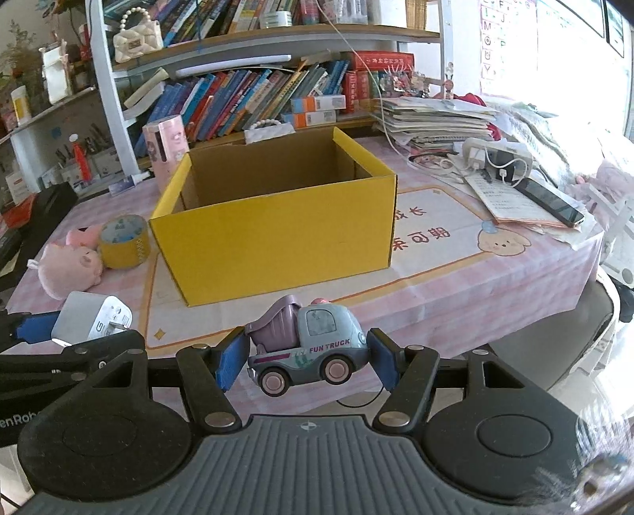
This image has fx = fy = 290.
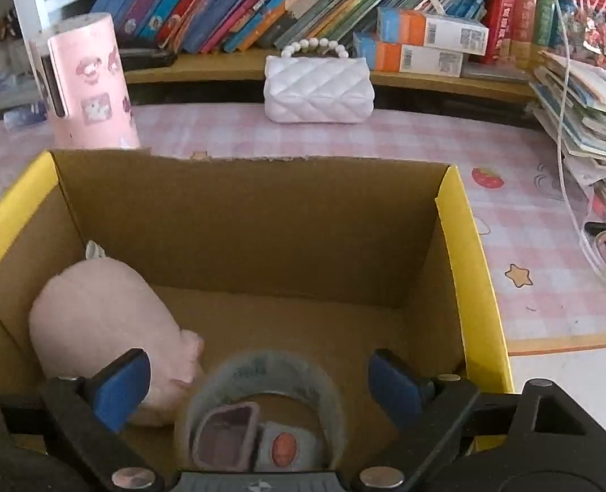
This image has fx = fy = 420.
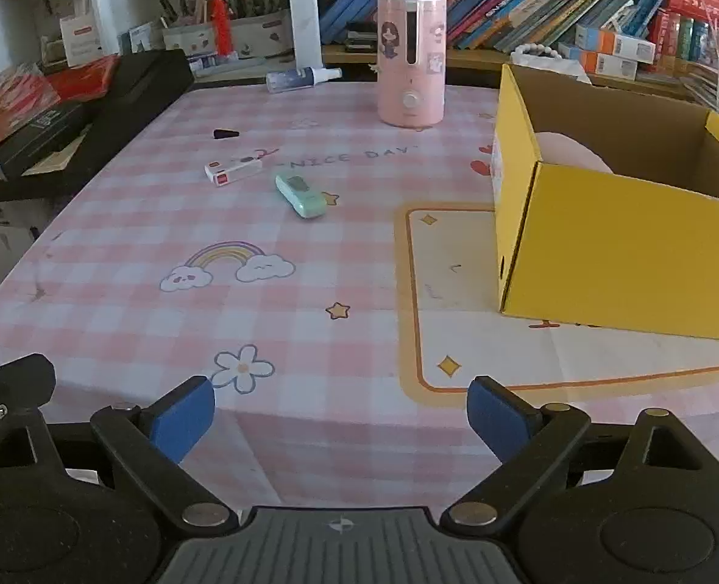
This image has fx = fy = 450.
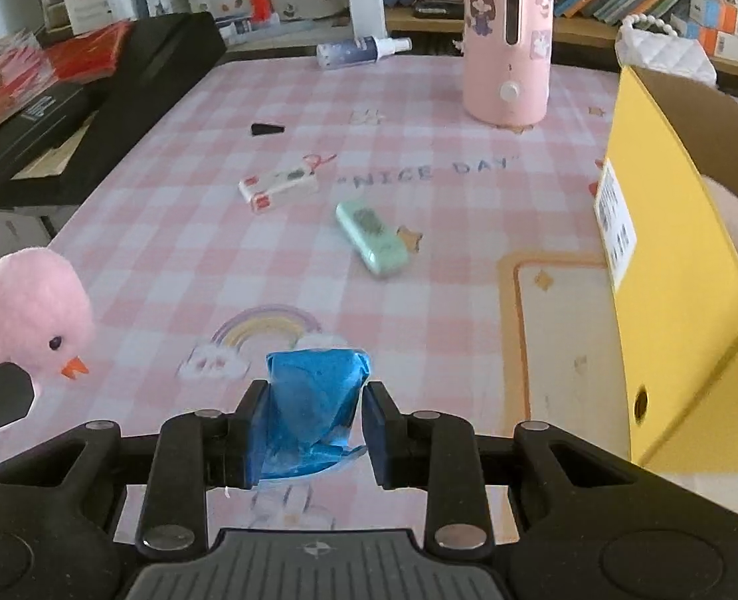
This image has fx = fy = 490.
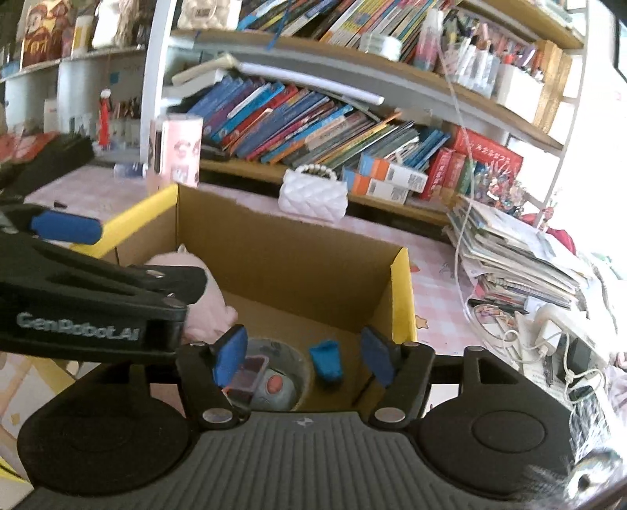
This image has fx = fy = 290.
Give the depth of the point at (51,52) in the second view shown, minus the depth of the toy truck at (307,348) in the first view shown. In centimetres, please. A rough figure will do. 17 centimeters.
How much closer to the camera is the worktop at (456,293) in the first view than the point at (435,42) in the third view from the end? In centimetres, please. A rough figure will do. 16 centimeters.
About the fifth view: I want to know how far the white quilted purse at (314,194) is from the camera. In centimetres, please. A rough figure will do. ~52 centimeters.
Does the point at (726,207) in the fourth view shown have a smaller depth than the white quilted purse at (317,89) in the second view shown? Yes.
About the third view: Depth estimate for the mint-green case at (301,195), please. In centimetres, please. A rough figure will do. ~39 centimeters.
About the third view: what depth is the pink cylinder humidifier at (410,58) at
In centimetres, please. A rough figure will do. ~47 centimeters.
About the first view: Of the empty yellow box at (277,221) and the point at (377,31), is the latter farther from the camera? Yes.
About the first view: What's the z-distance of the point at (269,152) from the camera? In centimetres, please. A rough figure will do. ~43 centimeters.
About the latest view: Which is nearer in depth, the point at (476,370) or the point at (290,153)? The point at (476,370).
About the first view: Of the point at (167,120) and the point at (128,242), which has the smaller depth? The point at (128,242).
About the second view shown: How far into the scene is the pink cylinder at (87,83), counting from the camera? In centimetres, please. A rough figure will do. ~32 centimeters.
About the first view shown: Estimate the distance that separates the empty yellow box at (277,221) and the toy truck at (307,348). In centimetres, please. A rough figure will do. ~17 centimeters.
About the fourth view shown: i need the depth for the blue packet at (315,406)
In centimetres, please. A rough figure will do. ~13 centimeters.
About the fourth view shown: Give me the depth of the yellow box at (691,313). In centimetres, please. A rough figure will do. ~18 centimeters.
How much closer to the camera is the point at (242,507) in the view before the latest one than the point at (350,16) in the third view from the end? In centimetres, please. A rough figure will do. 46 centimeters.
